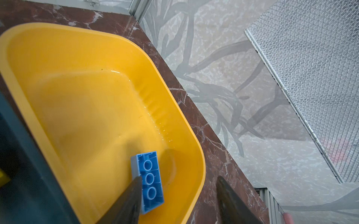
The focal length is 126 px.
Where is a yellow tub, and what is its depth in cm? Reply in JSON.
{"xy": [78, 97], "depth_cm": 17.6}
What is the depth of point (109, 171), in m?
0.17
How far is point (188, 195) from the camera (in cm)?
17.1
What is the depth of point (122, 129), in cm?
20.0
